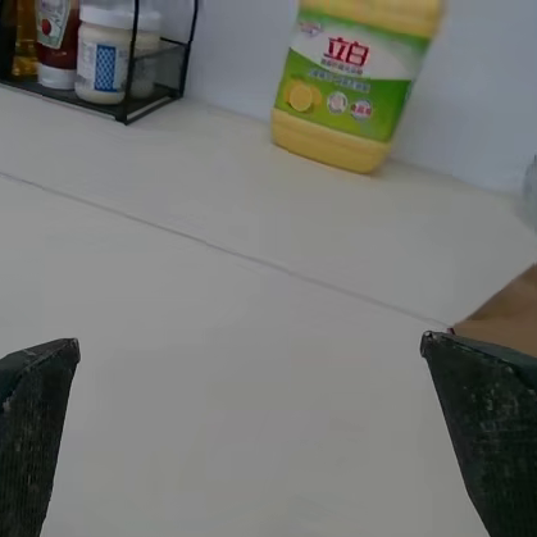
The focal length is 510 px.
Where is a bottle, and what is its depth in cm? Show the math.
Pixel: (355, 51)
Endpoints: (287, 57), (410, 89)
Size in the image = √((410 - 287)² + (89 - 57)²) = 127 px
Physical size ≈ 13.3 cm
Depth = focal length × physical size / size in the image = 510 × 13.3 / 127 = 53.4 cm
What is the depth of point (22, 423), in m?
0.07
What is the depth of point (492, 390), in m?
0.08
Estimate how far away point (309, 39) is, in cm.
52.8
